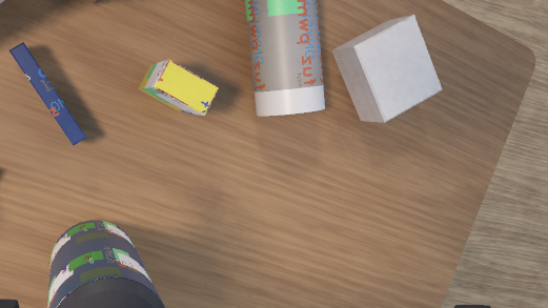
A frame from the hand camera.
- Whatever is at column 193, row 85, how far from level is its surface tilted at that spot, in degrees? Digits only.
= 0
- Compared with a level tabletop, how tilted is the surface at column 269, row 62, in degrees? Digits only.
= 48
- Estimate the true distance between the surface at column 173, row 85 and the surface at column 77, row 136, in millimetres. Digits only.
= 65
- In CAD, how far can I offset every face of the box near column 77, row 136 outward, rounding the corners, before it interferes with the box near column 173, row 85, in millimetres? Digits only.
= 43
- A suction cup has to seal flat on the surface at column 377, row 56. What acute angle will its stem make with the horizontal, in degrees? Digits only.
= 90
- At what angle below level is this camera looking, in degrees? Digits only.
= 69
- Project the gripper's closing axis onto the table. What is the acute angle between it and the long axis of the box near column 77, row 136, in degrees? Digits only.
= 58
